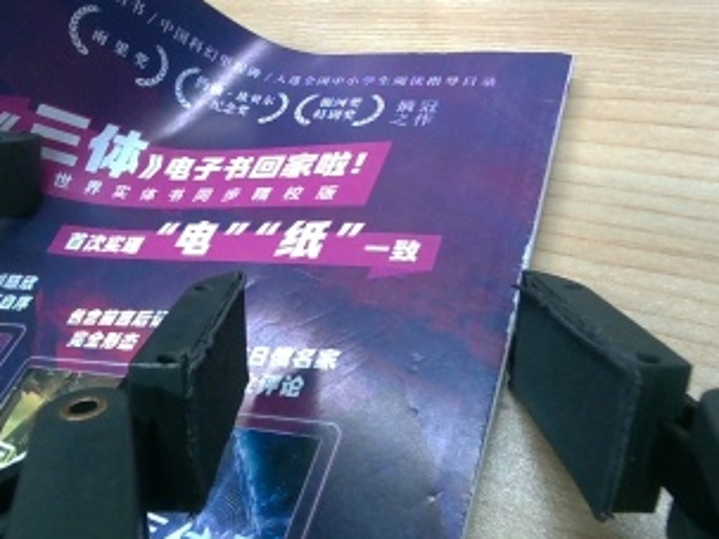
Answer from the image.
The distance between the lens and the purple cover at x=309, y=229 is 0.133 metres.
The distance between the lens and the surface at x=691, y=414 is 0.067 metres.
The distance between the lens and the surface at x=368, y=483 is 0.096 metres.
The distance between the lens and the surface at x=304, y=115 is 0.159 metres.
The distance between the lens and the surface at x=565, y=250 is 0.124 metres.
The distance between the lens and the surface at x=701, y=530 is 0.063 metres.
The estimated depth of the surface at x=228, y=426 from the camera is 0.082 metres.
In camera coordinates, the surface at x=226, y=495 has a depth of 0.095 metres.
